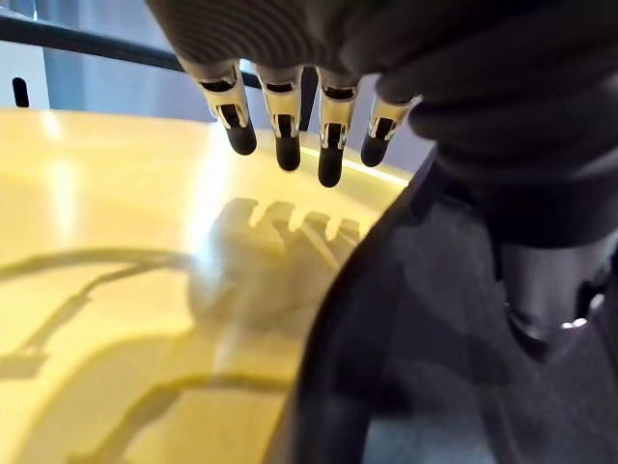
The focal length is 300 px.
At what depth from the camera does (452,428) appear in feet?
0.240

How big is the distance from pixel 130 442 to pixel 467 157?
0.317ft

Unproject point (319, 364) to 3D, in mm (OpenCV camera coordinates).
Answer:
(1, 28, 74)

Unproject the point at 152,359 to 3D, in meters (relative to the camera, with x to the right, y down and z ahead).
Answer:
(-0.045, 0.031, 0.084)

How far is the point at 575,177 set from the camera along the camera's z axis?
0.064 meters

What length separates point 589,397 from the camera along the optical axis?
0.293 ft

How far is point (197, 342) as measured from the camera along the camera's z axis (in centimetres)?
6.6

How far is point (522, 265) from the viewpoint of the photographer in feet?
0.236

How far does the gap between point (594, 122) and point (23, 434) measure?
13.7cm

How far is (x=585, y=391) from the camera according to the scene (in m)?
0.090

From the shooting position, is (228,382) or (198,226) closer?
(228,382)

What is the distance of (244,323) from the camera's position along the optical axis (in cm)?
7.5

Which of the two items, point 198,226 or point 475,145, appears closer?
point 475,145

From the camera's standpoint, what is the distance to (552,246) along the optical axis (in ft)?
0.224

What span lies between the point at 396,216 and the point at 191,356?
72 millimetres

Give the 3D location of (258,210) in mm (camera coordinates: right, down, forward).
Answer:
(-33, -23, 176)

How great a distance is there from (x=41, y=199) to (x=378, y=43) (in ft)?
0.506

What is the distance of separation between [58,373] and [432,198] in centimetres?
12.6

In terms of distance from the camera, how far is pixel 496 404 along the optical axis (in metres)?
0.081
